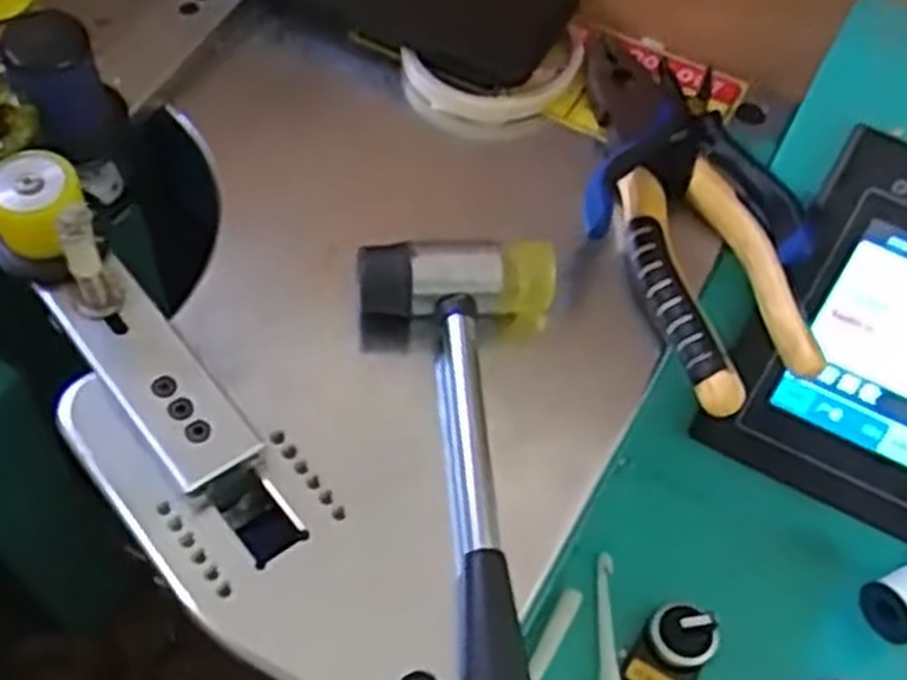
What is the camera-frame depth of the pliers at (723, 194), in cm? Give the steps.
Opposite edges: (594, 43), (810, 377)
True size parallel to the image plane ≈ 16.4 cm
Apparent size = √((810 − 594)² + (377 − 43)²) = 398 px
Focal length ≈ 990 px
Depth = focal length × true size ÷ apparent size = 990 × 16.4 ÷ 398 = 40.8 cm
